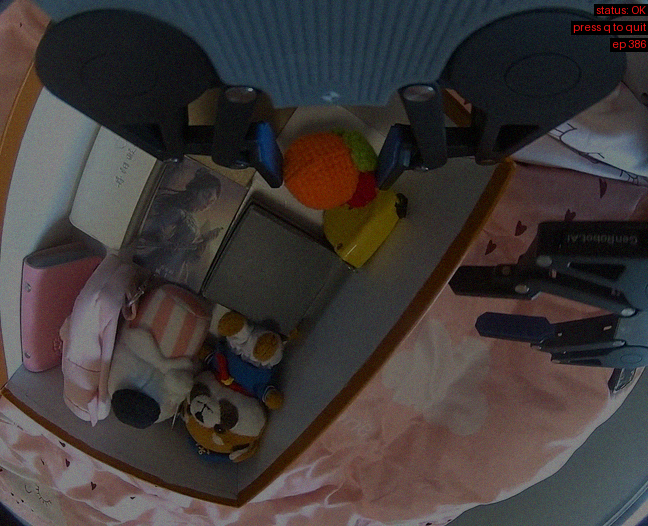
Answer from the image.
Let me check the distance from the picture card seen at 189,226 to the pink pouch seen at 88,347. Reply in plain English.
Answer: I'd say 11 centimeters.
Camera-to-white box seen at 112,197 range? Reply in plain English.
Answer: Somewhere near 16 centimeters.
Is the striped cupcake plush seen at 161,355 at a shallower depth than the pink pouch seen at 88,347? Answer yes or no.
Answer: no
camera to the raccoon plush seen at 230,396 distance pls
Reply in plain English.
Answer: 19 centimeters or so.
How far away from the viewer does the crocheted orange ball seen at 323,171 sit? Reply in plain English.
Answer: 13 centimeters, roughly.
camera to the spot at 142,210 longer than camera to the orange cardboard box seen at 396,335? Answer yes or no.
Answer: yes
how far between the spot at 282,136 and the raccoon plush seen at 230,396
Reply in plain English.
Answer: Best guess: 19 centimeters.
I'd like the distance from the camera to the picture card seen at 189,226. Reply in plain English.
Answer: About 19 centimeters.
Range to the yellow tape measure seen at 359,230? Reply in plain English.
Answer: Close to 19 centimeters.
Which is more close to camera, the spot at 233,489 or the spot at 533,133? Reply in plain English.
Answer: It's the spot at 533,133.
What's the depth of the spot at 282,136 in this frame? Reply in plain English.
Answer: Depth: 20 centimeters.
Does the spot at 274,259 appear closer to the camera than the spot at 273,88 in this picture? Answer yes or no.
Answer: no
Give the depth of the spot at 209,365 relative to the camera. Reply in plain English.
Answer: Its depth is about 22 centimeters.
